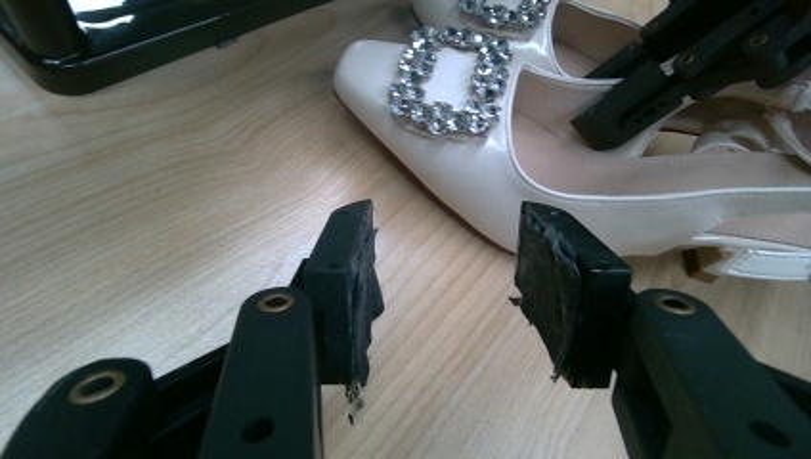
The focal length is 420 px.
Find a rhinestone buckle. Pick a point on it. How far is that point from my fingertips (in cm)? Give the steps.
Where the fingertips would meet: at (442, 236), depth ≈ 11.2 cm
Rhinestone buckle: at (429, 119), depth ≈ 15.5 cm
Forward = object depth - fingertip depth = 15.5 - 11.2 = 4.3 cm
Right of the fingertips ≈ -0.1 cm
Down from the fingertips ≈ -4.3 cm
Straight-line distance = sqrt(forward^2 + right^2 + down^2) = sqrt(4.3^2 + (-0.1)^2 + (-4.3)^2) = 6.1 cm
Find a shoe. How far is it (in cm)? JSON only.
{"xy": [494, 157], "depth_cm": 15.1}
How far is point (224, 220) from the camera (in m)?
0.15
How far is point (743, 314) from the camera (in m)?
0.21
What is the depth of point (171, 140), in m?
0.15
